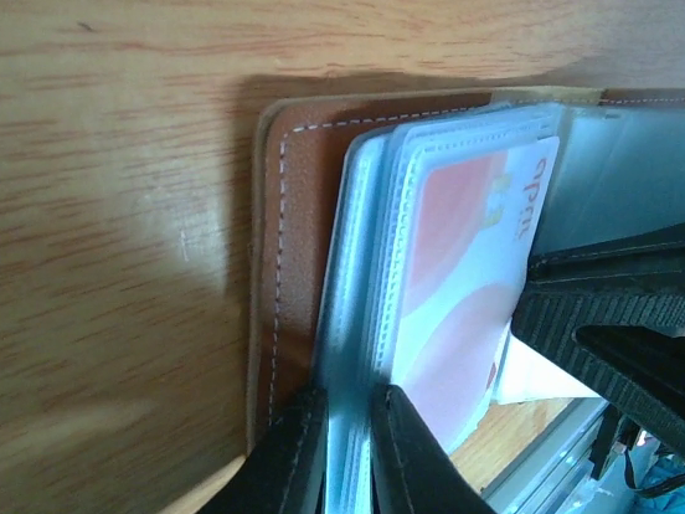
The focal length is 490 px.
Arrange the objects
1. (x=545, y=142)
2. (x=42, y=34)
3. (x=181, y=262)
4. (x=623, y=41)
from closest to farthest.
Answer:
1. (x=42, y=34)
2. (x=181, y=262)
3. (x=545, y=142)
4. (x=623, y=41)

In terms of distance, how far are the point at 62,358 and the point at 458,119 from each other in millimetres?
69

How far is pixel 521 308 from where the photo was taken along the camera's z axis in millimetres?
126

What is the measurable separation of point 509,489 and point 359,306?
0.219 meters

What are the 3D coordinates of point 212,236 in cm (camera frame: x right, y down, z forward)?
(-1.9, -0.3, 7.1)

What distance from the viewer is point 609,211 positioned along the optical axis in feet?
0.426

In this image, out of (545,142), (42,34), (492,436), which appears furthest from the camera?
(492,436)

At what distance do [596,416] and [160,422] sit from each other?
0.315 meters

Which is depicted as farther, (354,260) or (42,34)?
(354,260)

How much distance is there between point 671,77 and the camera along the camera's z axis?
182mm

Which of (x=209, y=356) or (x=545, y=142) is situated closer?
(x=209, y=356)

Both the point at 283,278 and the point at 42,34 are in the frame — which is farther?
the point at 283,278

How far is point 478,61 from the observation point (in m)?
0.098

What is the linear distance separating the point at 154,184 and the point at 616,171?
0.114 m

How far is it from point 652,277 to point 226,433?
9.8cm

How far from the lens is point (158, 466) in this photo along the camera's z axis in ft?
0.265

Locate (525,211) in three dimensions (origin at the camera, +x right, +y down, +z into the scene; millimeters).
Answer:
(42, -10, 110)

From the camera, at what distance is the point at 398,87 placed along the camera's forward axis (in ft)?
0.281

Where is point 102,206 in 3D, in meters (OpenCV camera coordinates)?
(-0.029, -0.006, 0.059)

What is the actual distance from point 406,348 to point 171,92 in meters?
0.061

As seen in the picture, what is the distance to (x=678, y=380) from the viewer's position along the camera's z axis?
0.125 metres

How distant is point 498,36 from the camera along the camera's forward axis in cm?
9.9

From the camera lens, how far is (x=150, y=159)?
6.1 cm
